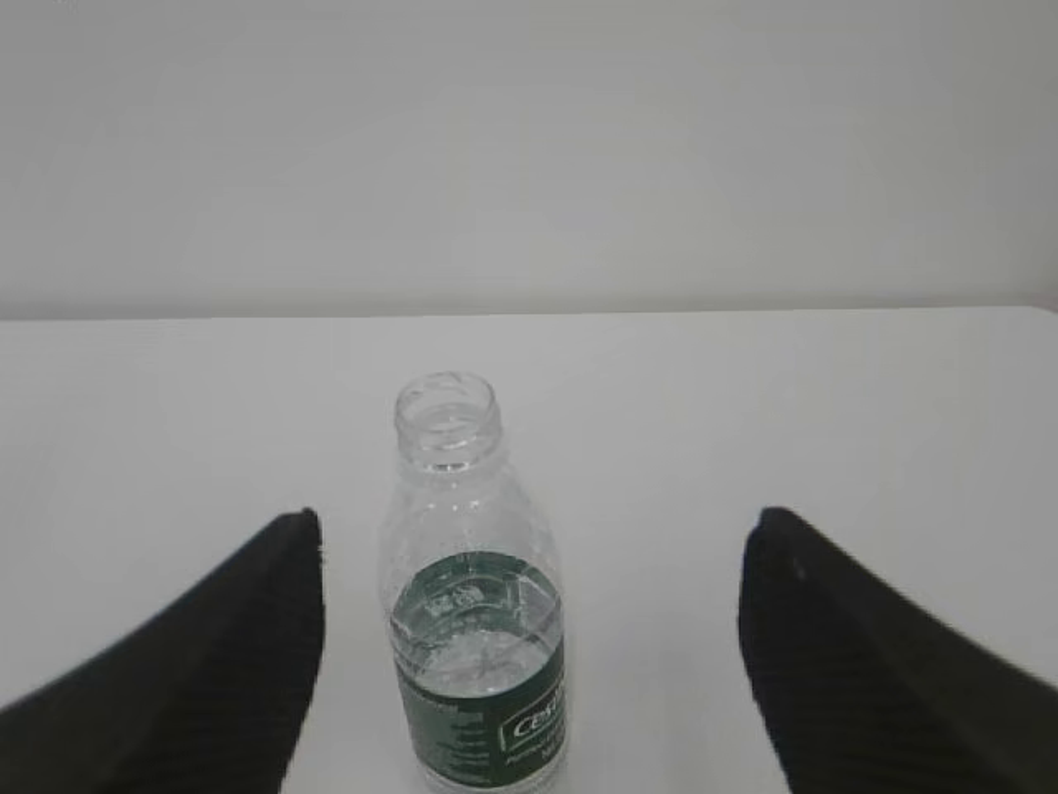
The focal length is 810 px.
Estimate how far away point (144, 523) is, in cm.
43.0
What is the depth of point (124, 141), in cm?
52.9
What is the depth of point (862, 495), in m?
0.41
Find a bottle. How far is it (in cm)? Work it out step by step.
Location: (468, 554)
Edges: (381, 592), (559, 577)
Apparent size = sqrt((559 - 381)^2 + (592 - 577)^2) = 179 px
Physical size ≈ 5.7 cm
Depth = focal length * physical size / apparent size = 810 * 5.7 / 179 = 25.8 cm
